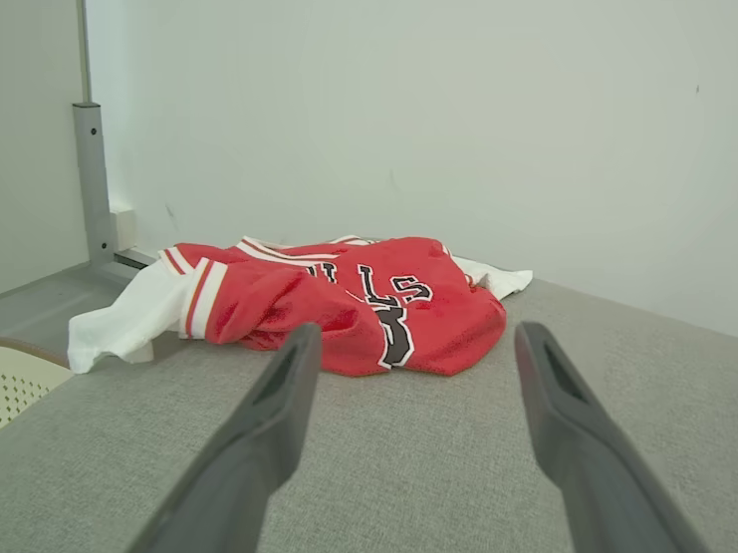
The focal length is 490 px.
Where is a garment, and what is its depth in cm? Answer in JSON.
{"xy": [409, 314], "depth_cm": 33.9}
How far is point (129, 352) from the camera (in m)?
0.289
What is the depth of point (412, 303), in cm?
36.0
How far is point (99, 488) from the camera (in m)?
0.232
